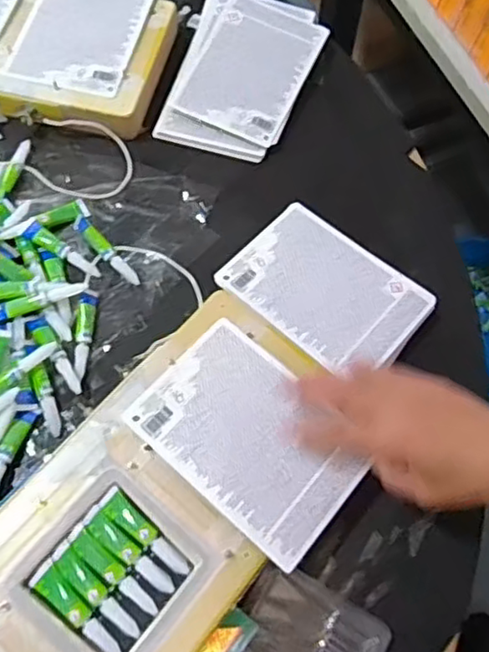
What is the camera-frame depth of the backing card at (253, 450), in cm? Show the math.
Edge pixels: (172, 365), (333, 517)
Physical size across the line of sight ≈ 17.0 cm
Size in pixels = √((333 − 172)² + (517 − 365)²) = 221 px
Focal length ≈ 640 px
Distance from the camera = focal length × physical size / size in pixels = 640 × 17.0 / 221 = 49.2 cm
